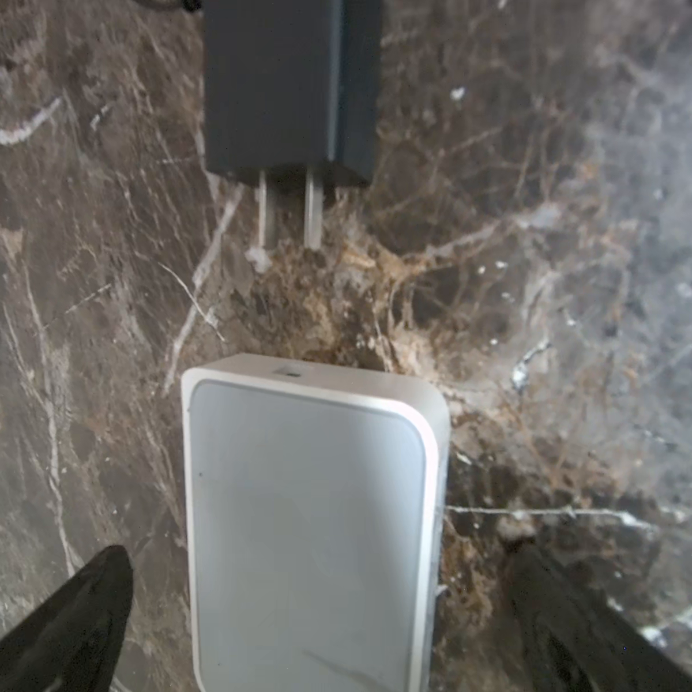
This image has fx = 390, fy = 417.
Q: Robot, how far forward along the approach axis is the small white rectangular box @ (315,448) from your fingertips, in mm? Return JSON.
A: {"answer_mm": 10}
